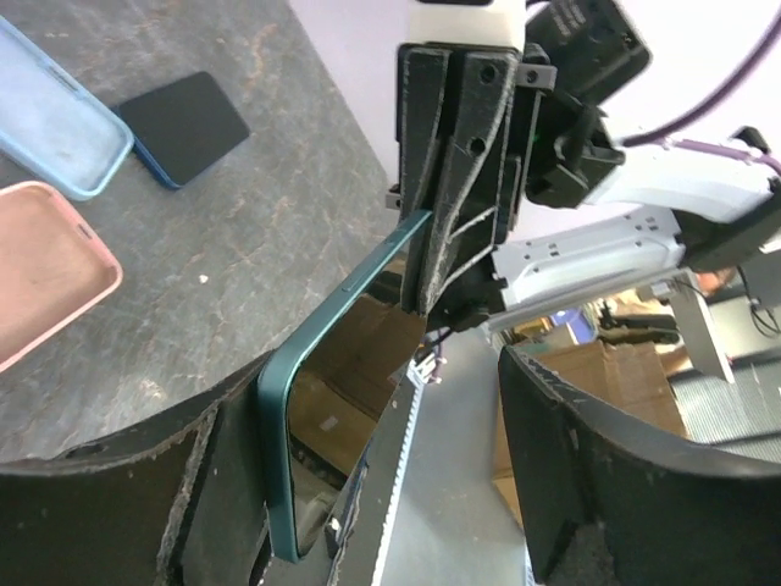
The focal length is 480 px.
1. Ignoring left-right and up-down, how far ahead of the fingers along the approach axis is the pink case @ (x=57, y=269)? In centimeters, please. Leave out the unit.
10.8
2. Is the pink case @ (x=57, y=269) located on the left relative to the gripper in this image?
Yes.
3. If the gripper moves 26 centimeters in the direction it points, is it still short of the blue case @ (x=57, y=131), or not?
No.
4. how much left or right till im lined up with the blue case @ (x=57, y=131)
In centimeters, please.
21.5 left
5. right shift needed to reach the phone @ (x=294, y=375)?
No.
